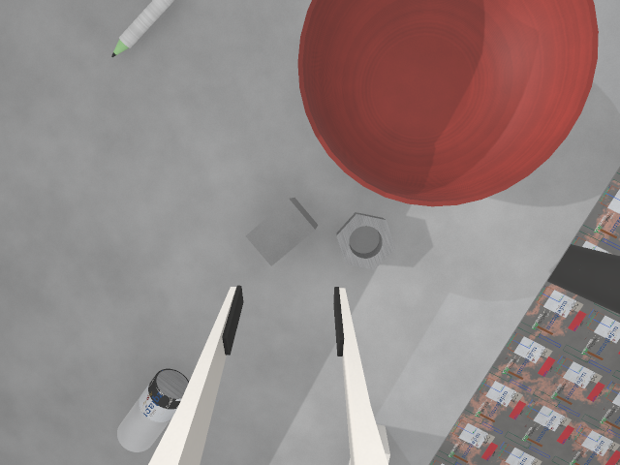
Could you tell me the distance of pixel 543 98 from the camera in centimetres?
22.0

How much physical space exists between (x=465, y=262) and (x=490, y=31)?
166 mm

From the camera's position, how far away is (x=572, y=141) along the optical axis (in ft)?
0.826

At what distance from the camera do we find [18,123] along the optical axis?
289mm

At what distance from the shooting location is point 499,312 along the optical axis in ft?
0.894

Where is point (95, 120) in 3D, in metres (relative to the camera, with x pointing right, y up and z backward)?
(-0.177, 0.092, -0.283)

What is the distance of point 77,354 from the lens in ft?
1.023

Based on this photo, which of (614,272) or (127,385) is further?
(614,272)

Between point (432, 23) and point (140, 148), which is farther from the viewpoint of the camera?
point (140, 148)

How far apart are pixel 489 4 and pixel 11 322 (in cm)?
46.7

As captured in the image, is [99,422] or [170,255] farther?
[99,422]

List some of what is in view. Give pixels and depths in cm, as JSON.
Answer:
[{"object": "block", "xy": [282, 231], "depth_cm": 24.7}, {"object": "pen", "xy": [140, 24], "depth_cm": 26.0}, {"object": "bowl", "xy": [445, 90], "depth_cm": 25.1}, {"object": "nut", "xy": [369, 257], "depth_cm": 25.9}, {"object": "battery", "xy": [152, 411], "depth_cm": 27.5}]

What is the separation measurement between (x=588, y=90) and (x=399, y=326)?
20.0cm

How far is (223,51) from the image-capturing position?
266mm

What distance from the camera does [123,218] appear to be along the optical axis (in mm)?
291

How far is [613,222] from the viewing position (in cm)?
106.2

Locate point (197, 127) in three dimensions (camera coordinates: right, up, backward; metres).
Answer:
(-0.091, 0.085, -0.276)

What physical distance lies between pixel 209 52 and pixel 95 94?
10.2 cm
